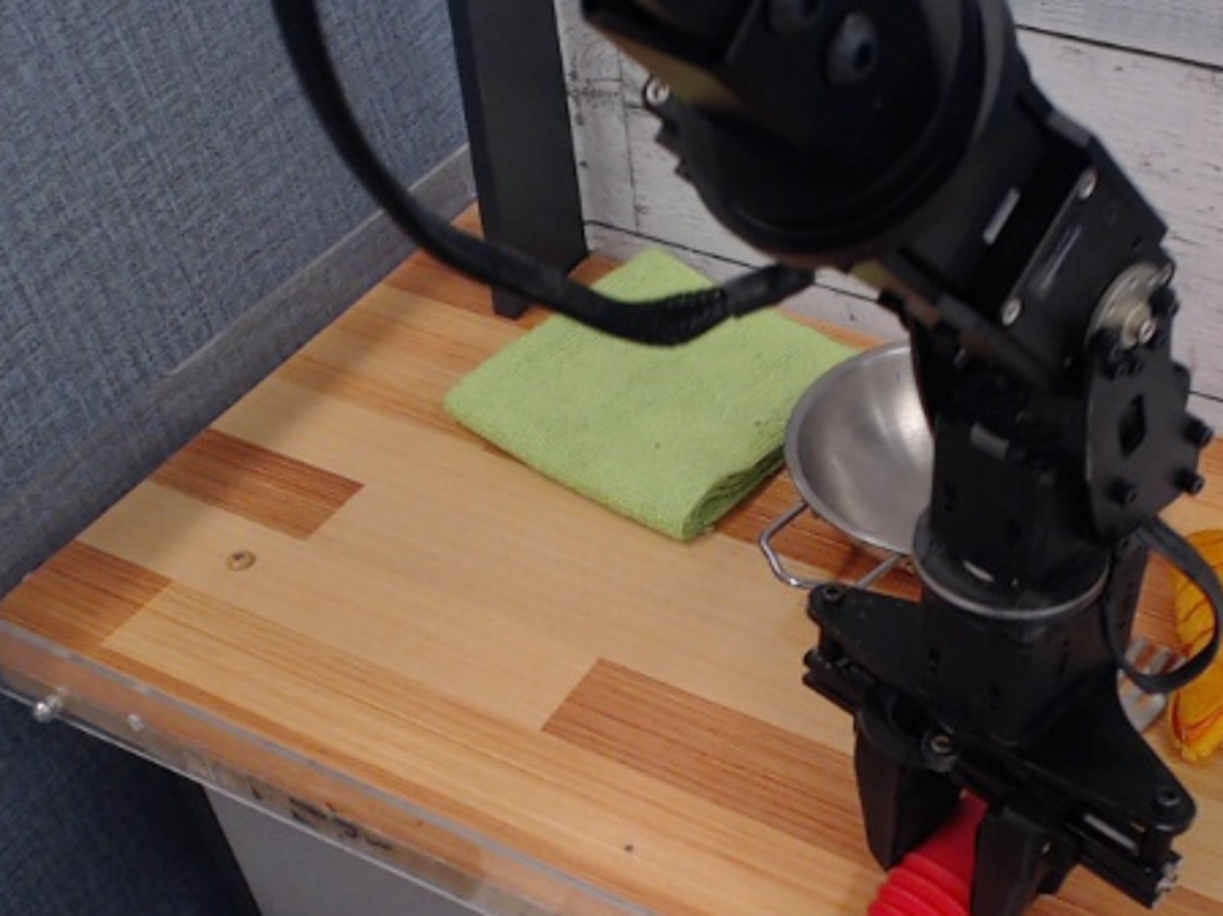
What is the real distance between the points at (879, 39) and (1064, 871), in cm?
24.2
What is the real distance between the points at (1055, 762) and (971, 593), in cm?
5.0
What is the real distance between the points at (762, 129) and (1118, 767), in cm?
18.7
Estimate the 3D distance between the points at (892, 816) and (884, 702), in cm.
3.0
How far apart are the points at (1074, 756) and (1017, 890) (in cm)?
3.8
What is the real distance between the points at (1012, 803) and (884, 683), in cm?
4.1
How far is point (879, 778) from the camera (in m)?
0.391
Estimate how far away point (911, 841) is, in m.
0.412
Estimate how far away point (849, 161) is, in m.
0.212
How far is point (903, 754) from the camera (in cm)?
38.2
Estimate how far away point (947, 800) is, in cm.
41.7
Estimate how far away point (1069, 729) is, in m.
0.361
